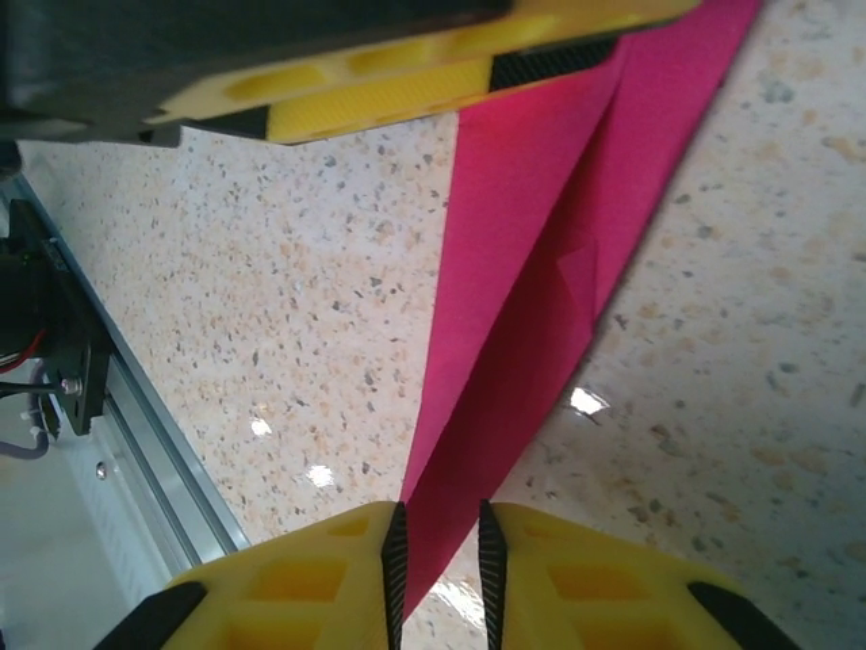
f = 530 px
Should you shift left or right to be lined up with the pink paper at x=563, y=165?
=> right
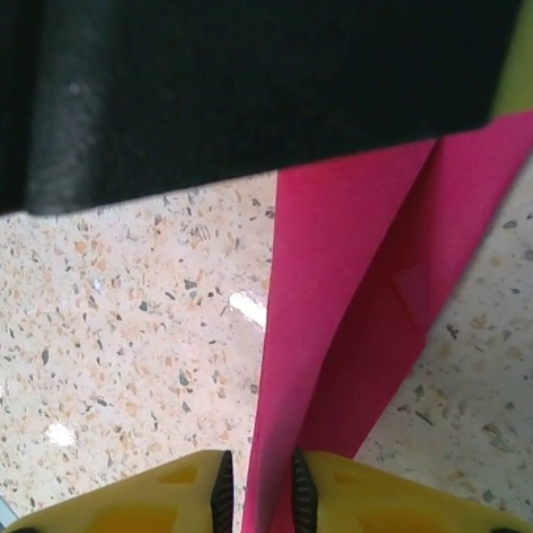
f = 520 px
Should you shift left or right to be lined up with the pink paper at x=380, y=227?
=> right
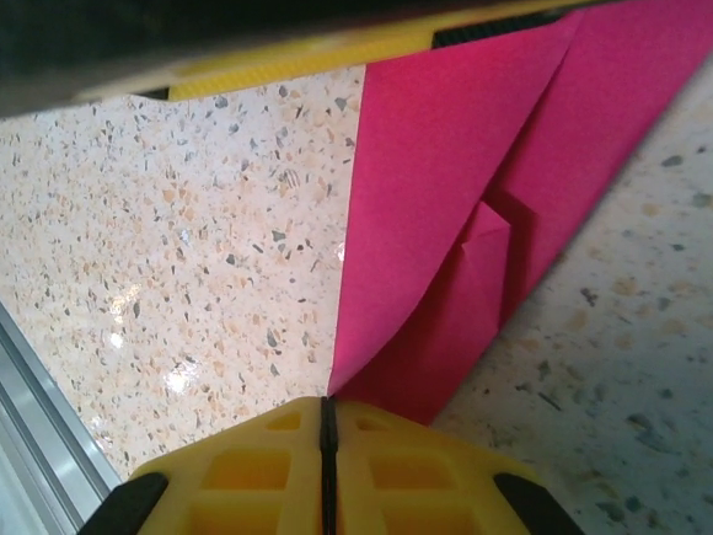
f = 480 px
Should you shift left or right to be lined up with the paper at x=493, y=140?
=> right
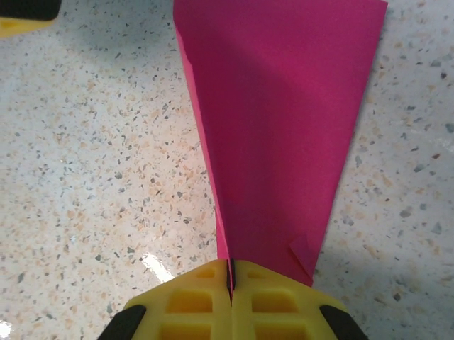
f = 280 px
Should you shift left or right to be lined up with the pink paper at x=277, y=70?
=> right
